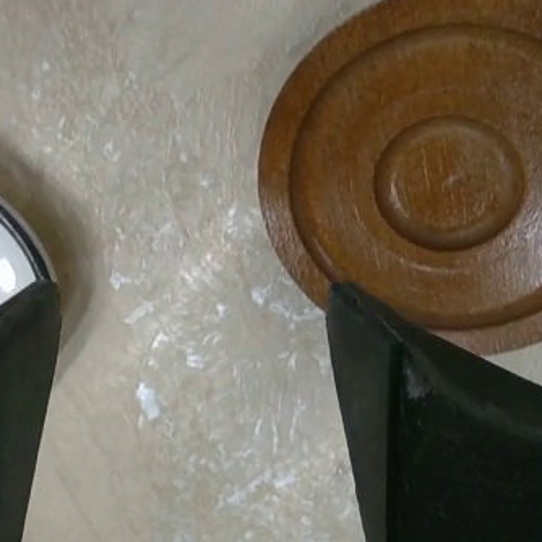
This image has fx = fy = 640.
Is the brown coaster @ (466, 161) leftwards compared to the claw? Answer: no
Along the line the hand is pointing, how far ahead of the fingertips does the brown coaster lie? Answer: approx. 46 millimeters
